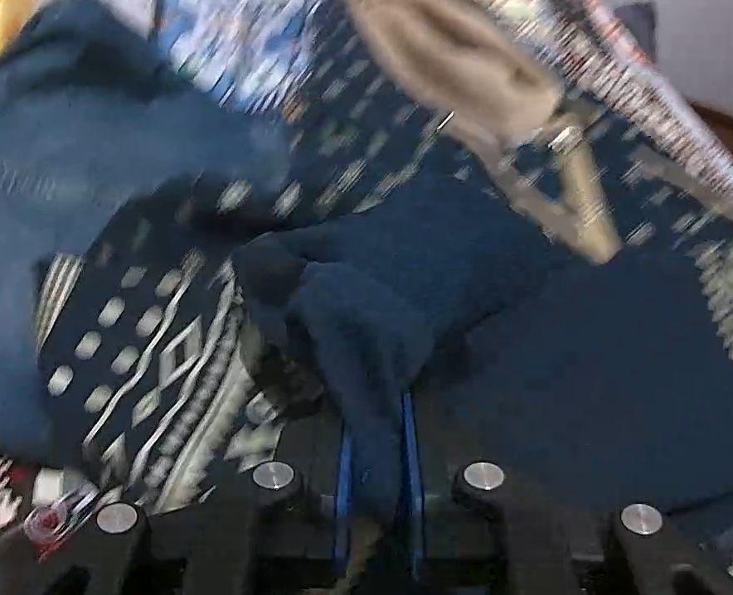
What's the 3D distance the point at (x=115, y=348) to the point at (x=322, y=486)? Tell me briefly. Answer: Close to 0.12m.
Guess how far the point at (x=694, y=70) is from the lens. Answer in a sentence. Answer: The depth is 1.48m.
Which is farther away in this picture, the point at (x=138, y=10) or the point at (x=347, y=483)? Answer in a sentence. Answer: The point at (x=138, y=10) is further.
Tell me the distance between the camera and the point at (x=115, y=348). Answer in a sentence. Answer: The camera is 0.16m from the point at (x=115, y=348).
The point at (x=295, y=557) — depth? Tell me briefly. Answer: Roughly 0.07m.
